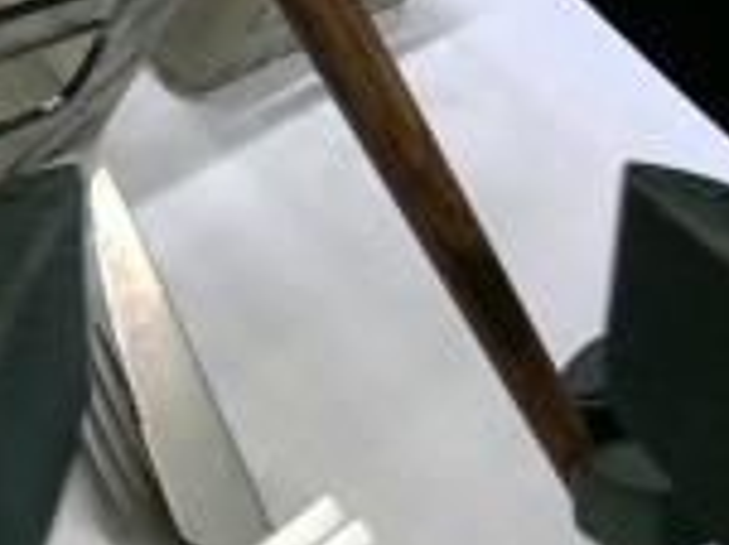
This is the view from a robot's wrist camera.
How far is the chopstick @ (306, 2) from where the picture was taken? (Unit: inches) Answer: The chopstick @ (306, 2) sits about 3.4 in away.
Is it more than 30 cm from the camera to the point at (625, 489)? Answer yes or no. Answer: No
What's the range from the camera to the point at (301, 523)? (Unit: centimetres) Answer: Its depth is about 23.7 cm.
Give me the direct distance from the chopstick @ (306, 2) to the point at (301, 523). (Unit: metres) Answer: Just about 0.170 m.
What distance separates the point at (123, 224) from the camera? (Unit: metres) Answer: The point at (123, 224) sits about 0.254 m away.
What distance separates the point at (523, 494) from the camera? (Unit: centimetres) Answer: I'd say 31.1 cm.
